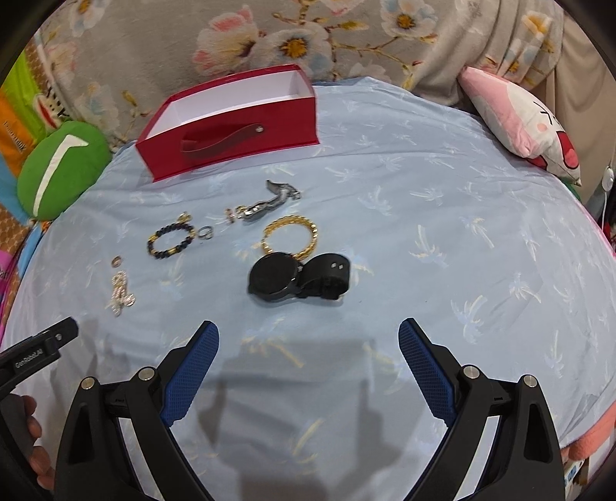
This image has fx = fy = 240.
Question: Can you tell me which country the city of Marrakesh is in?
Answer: Marrakesh is in Morocco.

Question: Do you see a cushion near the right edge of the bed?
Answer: Yes

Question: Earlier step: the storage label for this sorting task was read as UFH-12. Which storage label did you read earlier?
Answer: UFH-12

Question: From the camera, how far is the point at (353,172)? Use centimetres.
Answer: 31.9 centimetres

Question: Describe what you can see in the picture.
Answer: Your gripper is above a bed with a pale patterned sheet, where a red box, a black strapped item and several pieces of jewellery are laid out, with cushions at the sides and a curtain behind.

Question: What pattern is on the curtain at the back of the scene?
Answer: Large flowers

